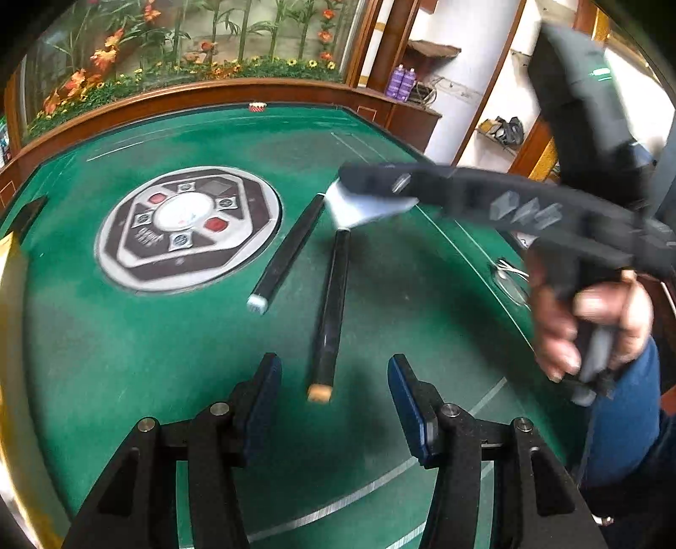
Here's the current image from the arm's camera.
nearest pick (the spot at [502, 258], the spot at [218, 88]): The spot at [502, 258]
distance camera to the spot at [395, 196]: 0.102 m
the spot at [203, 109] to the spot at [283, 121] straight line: 0.199 m
